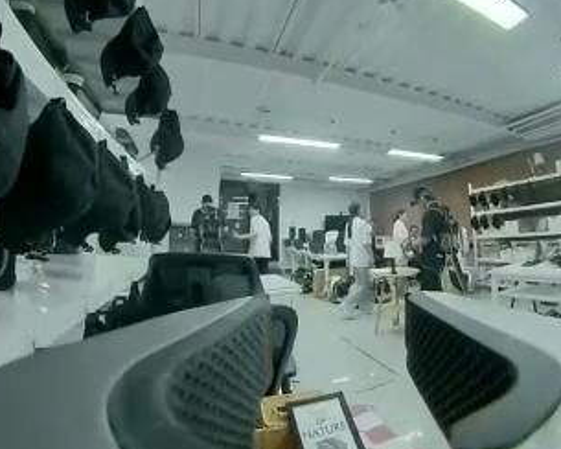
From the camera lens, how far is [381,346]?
8.596 feet

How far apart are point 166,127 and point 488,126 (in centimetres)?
406.7

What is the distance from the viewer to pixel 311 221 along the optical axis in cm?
512.0

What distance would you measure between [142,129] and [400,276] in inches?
156.36

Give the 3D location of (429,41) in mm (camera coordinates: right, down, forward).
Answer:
(1299, -1602, 1860)

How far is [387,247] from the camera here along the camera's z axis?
9.653 ft

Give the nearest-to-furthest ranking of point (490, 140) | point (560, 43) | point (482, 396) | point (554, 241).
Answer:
point (482, 396), point (560, 43), point (554, 241), point (490, 140)

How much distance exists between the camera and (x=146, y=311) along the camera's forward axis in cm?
70.8

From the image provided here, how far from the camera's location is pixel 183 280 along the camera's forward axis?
0.694m

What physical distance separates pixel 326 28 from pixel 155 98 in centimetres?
174.9

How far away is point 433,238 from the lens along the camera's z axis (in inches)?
107.40

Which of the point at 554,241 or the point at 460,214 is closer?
the point at 554,241

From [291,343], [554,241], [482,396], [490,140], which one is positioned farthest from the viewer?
[490,140]

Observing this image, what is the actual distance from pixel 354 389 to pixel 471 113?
3.529m

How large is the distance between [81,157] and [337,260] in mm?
4774

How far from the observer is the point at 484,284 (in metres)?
3.969

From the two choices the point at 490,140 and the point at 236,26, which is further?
the point at 490,140

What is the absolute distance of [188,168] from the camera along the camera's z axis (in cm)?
434.5

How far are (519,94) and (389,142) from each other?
89.04 inches

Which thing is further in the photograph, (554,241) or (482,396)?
(554,241)

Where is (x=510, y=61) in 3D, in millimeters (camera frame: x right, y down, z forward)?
(2311, -1570, 1865)

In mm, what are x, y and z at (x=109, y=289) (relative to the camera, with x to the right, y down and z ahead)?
(-553, 226, 871)

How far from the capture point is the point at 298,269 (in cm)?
522.6
